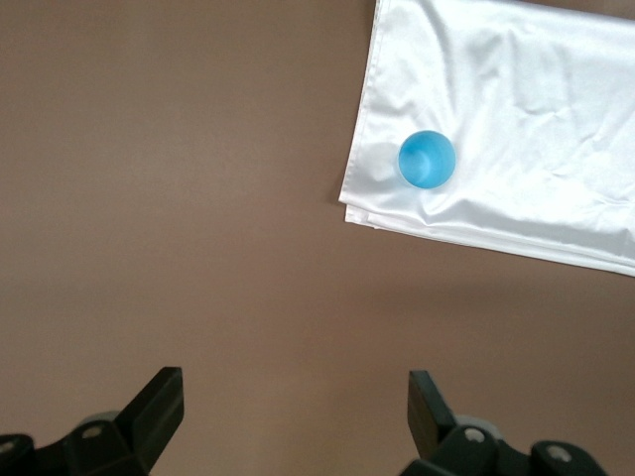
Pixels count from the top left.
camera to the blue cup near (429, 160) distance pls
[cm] roughly 49.5 centimeters
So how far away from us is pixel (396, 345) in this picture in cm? roughly 60.9 centimeters
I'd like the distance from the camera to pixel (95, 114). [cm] roughly 58.0 centimeters
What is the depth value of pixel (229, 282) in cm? roughly 60.5 centimeters
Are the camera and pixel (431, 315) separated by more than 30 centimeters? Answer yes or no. yes
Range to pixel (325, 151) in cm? roughly 57.7 centimeters
